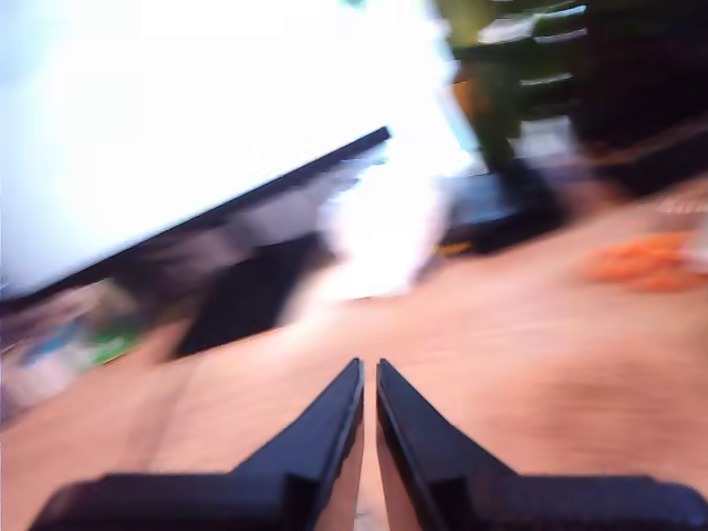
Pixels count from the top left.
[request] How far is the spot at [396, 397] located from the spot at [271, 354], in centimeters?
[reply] Roughly 36.0 cm
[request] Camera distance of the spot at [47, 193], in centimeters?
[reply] Roughly 50.4 cm
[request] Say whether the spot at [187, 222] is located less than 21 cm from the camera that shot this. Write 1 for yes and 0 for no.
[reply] 0
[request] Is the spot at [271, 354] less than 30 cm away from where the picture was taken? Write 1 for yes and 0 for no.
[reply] 0
